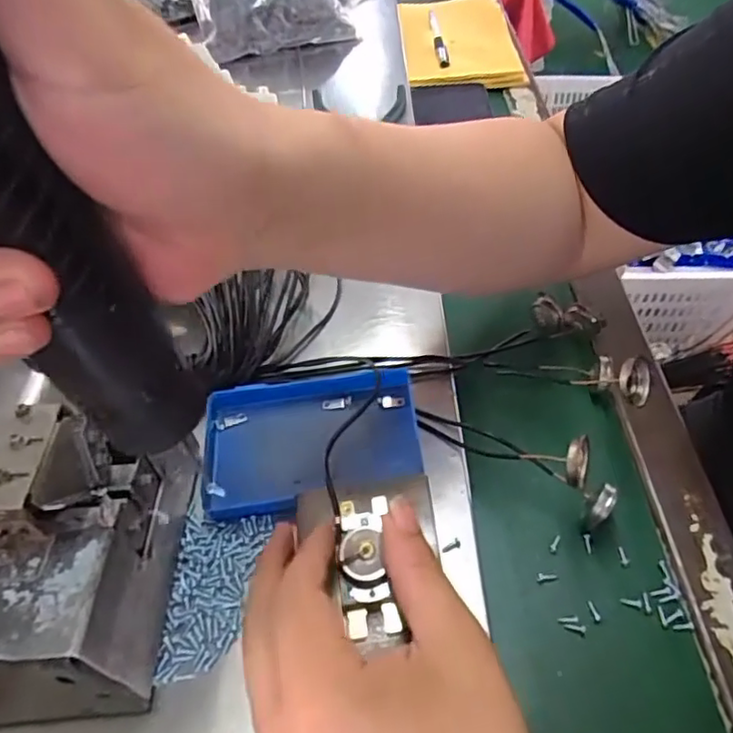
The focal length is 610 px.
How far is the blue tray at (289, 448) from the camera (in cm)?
33.3
